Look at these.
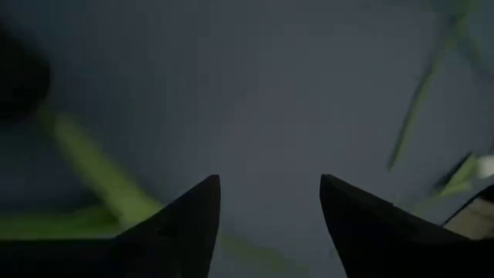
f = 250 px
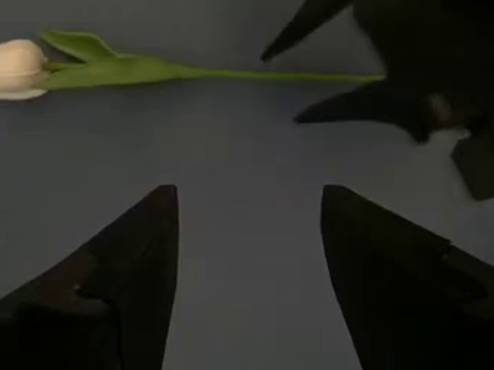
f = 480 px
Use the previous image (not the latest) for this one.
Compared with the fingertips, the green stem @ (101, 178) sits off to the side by 9.5 cm to the left.
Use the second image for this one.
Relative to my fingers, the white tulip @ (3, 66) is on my left.
